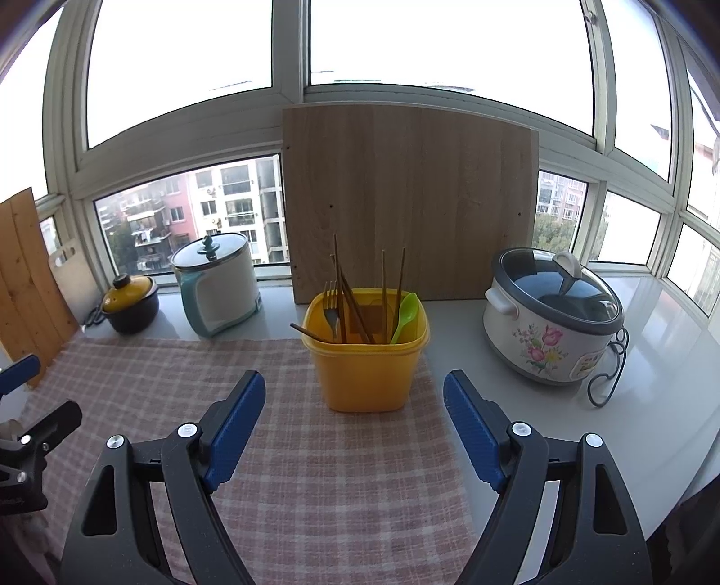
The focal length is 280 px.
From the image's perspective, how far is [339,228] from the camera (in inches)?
20.80

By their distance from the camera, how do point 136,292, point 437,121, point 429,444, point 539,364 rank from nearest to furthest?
point 429,444, point 539,364, point 437,121, point 136,292

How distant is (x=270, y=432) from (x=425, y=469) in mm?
209

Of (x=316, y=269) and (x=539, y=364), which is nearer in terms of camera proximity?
(x=539, y=364)

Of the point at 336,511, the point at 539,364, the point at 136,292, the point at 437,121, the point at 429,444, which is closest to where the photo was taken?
the point at 336,511

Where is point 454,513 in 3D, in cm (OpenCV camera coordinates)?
(11.3, 24.3, 22.9)

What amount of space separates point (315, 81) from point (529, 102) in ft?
1.804

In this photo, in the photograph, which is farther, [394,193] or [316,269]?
[316,269]

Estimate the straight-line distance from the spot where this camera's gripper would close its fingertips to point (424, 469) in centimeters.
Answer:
25.1

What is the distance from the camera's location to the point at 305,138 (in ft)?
1.478

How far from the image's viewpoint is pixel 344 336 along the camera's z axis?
380 mm

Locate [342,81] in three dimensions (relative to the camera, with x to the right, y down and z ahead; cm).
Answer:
(-2.7, -47.6, 46.6)

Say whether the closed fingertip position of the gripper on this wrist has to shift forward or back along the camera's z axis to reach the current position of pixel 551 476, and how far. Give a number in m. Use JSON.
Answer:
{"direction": "back", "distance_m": 0.072}

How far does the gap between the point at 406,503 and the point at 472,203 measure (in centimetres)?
53.5

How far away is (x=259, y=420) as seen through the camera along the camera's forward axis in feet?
1.153

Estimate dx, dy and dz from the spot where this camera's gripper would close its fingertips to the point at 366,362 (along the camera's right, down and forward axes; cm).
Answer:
(1.1, 3.1, 16.2)

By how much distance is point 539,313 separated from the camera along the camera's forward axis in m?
0.321

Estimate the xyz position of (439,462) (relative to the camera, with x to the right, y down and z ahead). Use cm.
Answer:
(10.6, 20.6, 29.4)

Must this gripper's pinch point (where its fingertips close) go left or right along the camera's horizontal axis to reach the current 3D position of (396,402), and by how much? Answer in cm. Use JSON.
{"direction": "right", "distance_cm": 5.4}

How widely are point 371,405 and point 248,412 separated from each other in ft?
0.914

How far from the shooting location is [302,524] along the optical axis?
0.230 metres

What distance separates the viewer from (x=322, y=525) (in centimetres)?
23.0

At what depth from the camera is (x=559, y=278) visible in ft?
1.297

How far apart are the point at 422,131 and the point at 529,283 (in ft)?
1.129

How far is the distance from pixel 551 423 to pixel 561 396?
0.066m

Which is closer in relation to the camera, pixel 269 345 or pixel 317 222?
pixel 269 345

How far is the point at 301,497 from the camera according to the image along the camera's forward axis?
26.0cm
